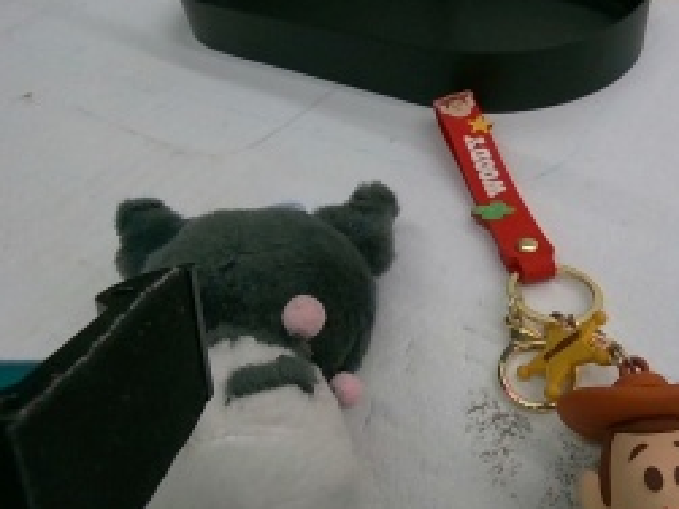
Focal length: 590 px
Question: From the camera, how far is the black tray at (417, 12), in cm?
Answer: From where the picture was taken, the black tray at (417, 12) is about 35.6cm away.

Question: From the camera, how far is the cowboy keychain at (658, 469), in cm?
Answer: From where the picture was taken, the cowboy keychain at (658, 469) is about 11.3cm away.

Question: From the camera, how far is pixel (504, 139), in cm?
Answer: From where the picture was taken, pixel (504, 139) is about 25.0cm away.

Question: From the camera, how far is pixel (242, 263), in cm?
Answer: From where the picture was taken, pixel (242, 263) is about 14.6cm away.

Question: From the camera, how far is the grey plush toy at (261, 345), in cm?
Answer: From where the picture was taken, the grey plush toy at (261, 345) is about 13.2cm away.

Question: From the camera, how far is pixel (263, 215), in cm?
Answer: From where the picture was taken, pixel (263, 215) is about 16.4cm away.

